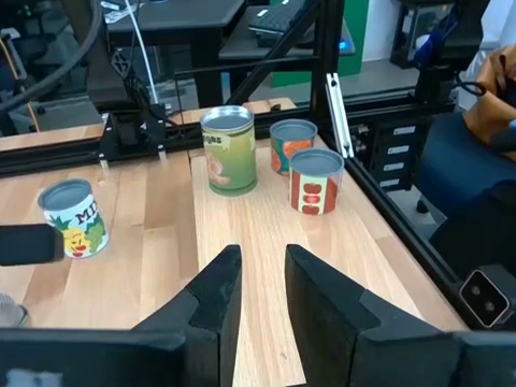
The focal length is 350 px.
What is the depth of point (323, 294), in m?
0.07
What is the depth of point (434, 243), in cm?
67.2
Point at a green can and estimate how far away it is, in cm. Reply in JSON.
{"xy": [227, 122], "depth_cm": 42.6}
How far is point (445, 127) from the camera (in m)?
1.18
